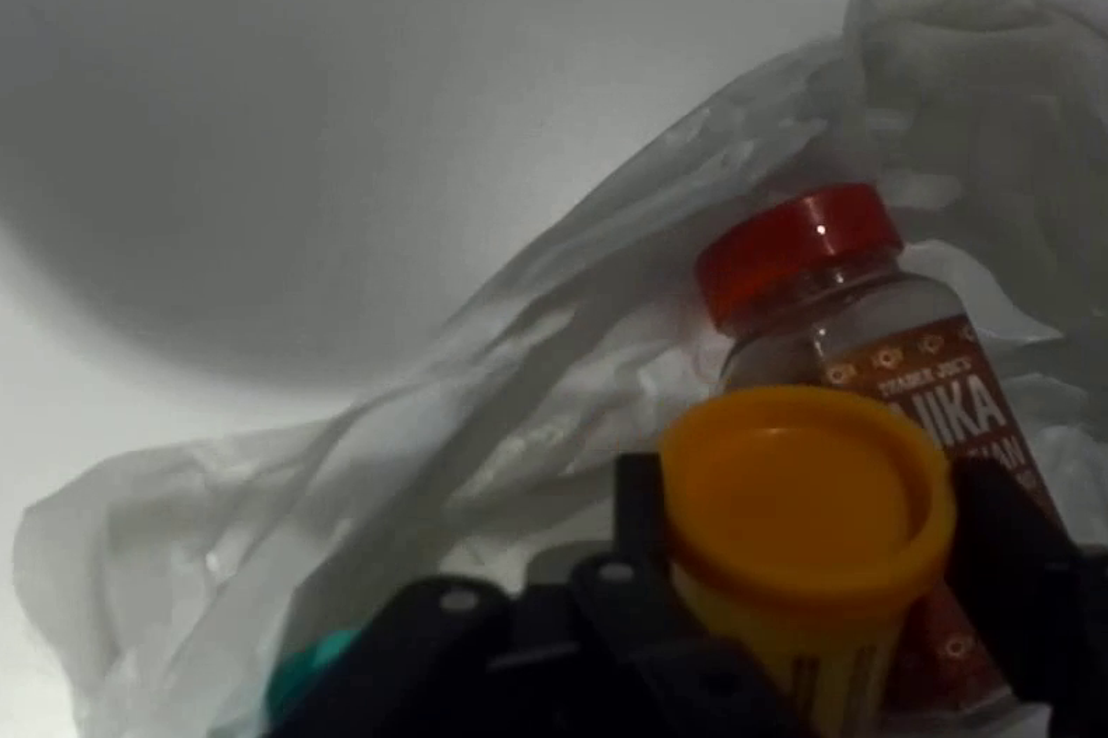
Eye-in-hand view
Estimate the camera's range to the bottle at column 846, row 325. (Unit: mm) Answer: 187 millimetres.
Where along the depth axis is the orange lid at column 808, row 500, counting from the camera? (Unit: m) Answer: 0.159 metres from the camera.
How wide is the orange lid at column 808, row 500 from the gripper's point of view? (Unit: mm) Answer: roughly 43 millimetres
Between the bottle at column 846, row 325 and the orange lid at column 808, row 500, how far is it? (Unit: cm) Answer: Roughly 4.2 centimetres.
